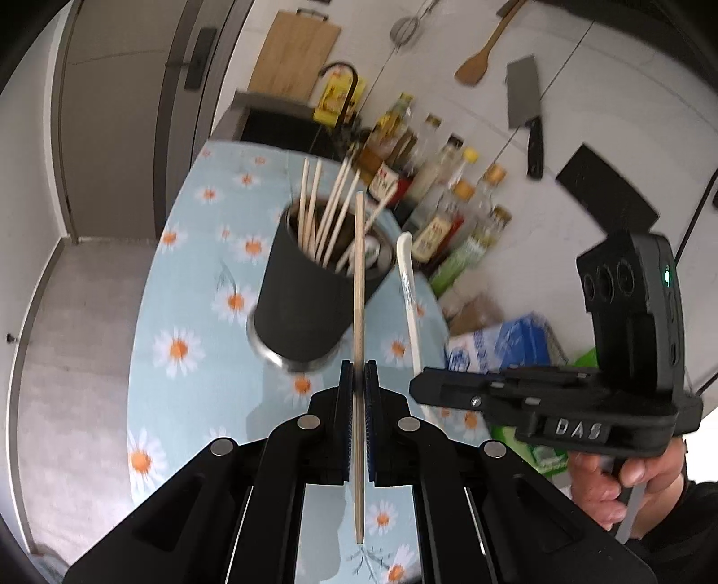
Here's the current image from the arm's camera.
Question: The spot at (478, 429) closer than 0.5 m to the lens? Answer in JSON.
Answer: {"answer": true}

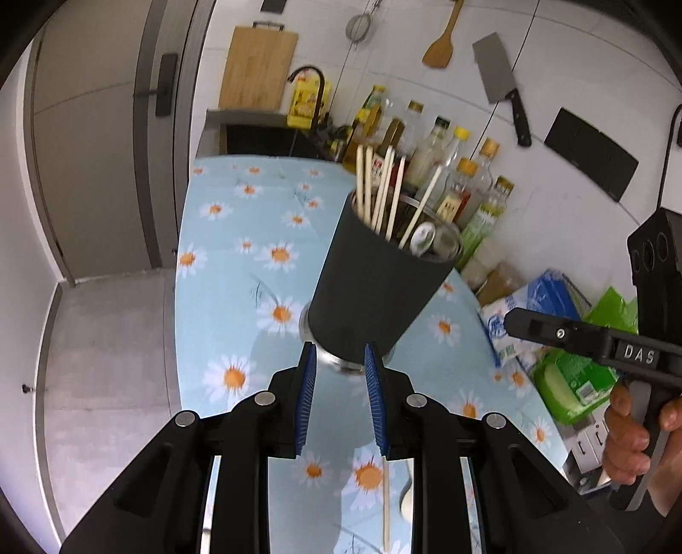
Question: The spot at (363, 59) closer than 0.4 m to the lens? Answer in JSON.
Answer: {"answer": false}

